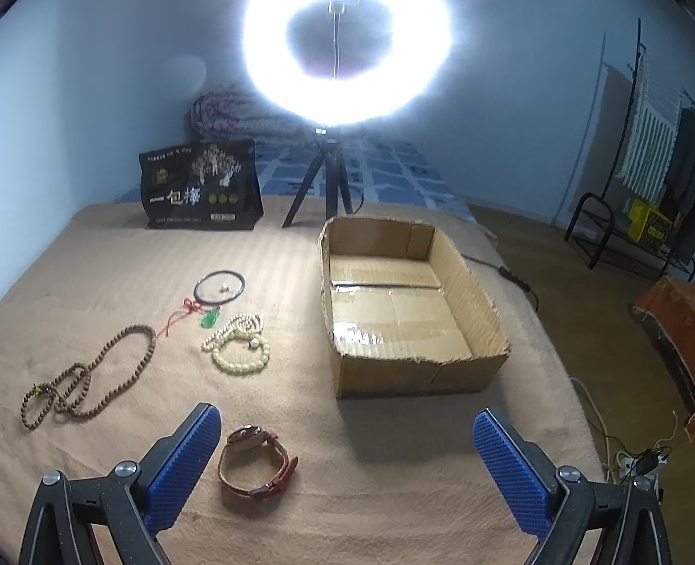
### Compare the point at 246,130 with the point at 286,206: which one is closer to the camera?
The nearer to the camera, of the point at 246,130 and the point at 286,206, is the point at 286,206.

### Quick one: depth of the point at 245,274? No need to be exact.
The depth of the point at 245,274 is 41cm.

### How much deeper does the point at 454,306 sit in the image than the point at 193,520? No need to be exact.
Depth-wise, the point at 454,306 exceeds the point at 193,520 by 22cm.

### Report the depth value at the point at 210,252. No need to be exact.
From the lens, the point at 210,252 is about 45cm away.

